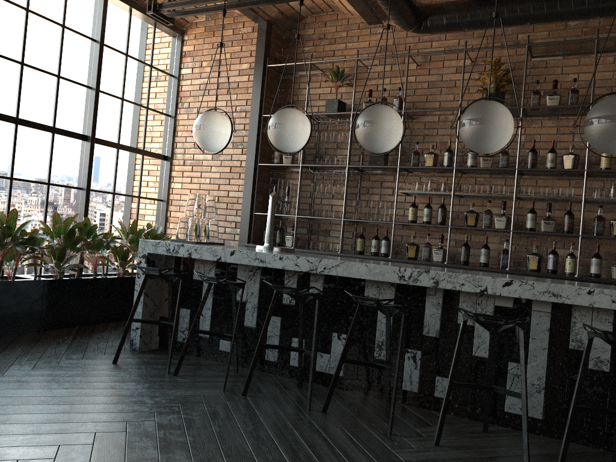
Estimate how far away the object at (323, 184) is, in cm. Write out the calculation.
Opposite edges: (326, 171), (322, 194)
Real size ~ 25.2 cm
Size in the image = sqrt((326 - 322)**2 + (194 - 171)**2) = 23 px
Focal length ~ 530 px
Depth = focal length * real size / size in the image = 530 * 25.2 / 23 = 580.7 cm
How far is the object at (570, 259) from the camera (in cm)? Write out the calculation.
Opposite edges: (571, 242), (569, 276)
Real size ~ 30.2 cm
Size in the image = sqrt((571 - 569)**2 + (276 - 242)**2) = 34 px
Depth = focal length * real size / size in the image = 530 * 30.2 / 34 = 470.8 cm
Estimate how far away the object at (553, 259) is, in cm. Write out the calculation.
Opposite edges: (554, 240), (551, 273)
Real size ~ 30.2 cm
Size in the image = sqrt((554 - 551)**2 + (273 - 240)**2) = 33 px
Depth = focal length * real size / size in the image = 530 * 30.2 / 33 = 485.0 cm
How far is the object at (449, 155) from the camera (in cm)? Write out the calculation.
Opposite edges: (449, 140), (448, 167)
Real size ~ 26.6 cm
Size in the image = sqrt((449 - 448)**2 + (167 - 140)**2) = 27 px
Depth = focal length * real size / size in the image = 530 * 26.6 / 27 = 522.1 cm
